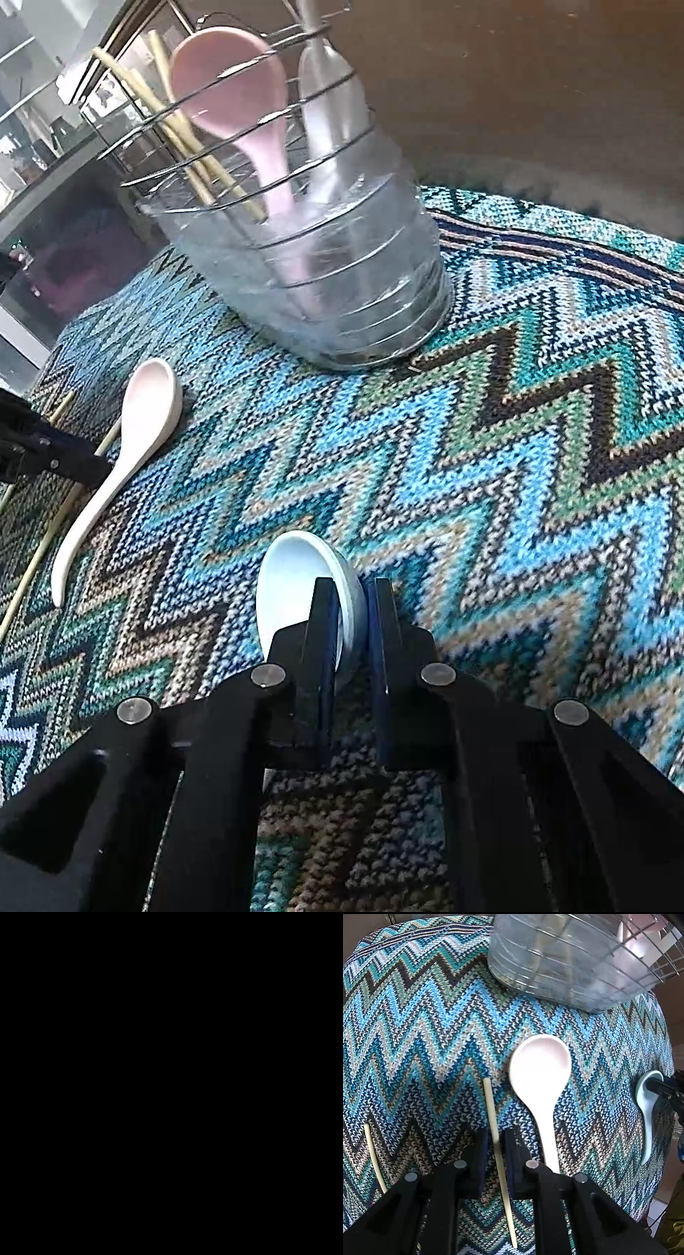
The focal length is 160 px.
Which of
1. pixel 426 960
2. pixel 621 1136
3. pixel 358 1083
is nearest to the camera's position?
pixel 358 1083

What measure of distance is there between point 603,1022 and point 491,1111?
163mm

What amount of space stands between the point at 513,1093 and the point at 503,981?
10.3 cm

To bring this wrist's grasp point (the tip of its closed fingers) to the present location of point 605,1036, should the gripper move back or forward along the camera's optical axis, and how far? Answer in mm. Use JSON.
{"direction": "forward", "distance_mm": 33}

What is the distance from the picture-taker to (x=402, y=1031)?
0.109m

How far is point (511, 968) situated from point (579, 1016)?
0.087 m

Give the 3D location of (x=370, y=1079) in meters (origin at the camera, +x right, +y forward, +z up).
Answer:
(-0.124, 0.099, 0.006)

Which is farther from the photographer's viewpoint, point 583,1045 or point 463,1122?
point 583,1045

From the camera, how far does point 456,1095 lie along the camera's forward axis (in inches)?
4.70

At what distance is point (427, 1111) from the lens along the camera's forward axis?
113 mm

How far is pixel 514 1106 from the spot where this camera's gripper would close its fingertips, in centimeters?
2.6

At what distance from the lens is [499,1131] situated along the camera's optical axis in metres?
0.127

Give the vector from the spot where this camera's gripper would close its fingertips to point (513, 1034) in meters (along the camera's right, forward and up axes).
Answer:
(0.014, 0.005, 0.082)

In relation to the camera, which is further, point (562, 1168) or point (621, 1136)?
point (621, 1136)

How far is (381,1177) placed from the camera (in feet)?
0.306

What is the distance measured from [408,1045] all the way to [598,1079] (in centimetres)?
18.4

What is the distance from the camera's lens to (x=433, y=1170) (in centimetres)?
11.1

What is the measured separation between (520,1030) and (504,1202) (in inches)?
6.26

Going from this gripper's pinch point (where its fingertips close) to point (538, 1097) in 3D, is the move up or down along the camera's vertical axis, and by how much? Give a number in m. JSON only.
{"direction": "up", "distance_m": 0.029}

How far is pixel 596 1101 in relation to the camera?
152mm

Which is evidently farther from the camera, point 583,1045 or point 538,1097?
point 583,1045

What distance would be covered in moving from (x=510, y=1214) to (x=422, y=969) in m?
0.268

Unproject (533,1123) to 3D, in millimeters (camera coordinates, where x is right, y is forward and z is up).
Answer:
(17, 134, -33)

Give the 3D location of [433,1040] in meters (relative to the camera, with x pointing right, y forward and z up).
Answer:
(-0.065, 0.116, 0.037)

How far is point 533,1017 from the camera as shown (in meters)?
0.139

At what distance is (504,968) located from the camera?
110 millimetres

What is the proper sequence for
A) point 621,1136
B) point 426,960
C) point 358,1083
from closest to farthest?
point 358,1083, point 426,960, point 621,1136
